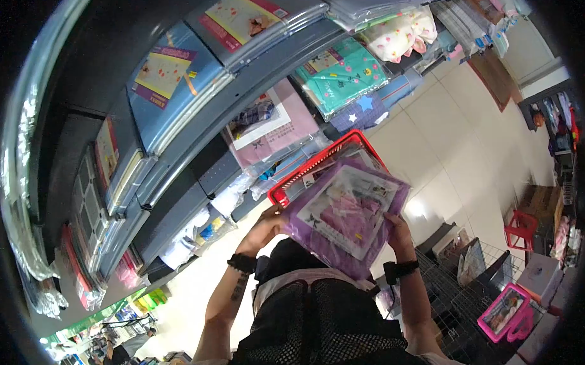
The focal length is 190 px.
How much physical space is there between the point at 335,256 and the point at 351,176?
27.4 cm

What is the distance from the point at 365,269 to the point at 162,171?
548mm

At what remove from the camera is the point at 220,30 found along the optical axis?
0.944 feet

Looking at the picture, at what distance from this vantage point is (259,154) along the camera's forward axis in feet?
2.06

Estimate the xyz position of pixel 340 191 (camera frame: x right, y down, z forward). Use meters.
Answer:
(0.146, 0.026, 0.576)

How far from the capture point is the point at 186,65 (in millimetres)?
296

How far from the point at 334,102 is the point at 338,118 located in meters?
0.31

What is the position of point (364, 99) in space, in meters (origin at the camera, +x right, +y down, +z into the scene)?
(0.333, -0.388, 0.800)

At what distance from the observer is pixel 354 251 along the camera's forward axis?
45.1 centimetres

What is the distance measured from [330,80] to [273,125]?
247mm

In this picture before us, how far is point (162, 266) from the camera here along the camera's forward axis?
117.2cm

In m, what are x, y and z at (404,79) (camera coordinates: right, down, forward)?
(0.724, -0.671, 0.972)

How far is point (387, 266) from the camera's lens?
0.46 m

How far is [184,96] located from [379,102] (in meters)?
0.87

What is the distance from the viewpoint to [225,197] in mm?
992

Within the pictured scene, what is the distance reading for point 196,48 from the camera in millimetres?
296

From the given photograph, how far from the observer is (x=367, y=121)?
33.61 inches
